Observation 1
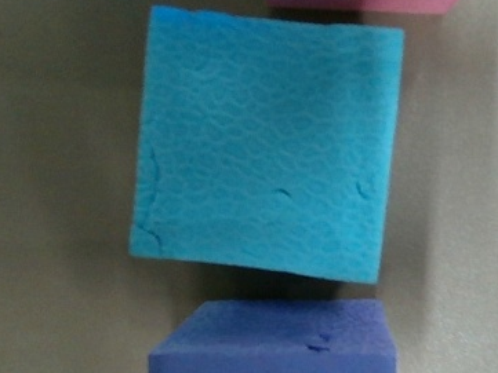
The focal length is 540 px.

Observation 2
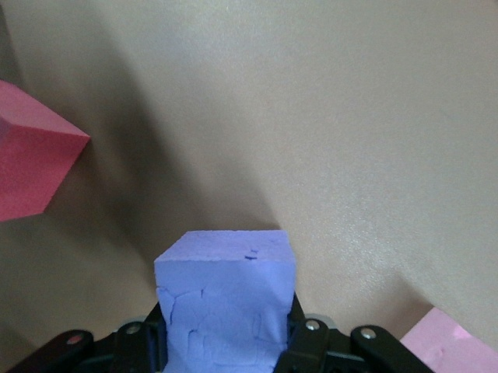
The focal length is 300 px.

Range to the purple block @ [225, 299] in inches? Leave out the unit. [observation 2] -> 4.7
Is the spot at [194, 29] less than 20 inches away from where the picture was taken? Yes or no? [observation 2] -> Yes.
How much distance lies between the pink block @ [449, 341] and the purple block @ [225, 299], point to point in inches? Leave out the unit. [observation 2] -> 5.1
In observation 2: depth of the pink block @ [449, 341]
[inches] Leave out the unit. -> 6.3
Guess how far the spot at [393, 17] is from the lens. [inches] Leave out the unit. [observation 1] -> 7.0
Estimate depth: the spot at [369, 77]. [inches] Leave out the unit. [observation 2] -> 7.1
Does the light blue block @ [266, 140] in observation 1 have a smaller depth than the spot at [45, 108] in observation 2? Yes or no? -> Yes.
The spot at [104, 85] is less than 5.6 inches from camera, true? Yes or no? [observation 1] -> No.
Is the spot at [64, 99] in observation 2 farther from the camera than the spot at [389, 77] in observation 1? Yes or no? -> Yes.
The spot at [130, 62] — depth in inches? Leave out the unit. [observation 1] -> 7.7
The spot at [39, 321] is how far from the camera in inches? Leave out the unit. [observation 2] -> 7.6
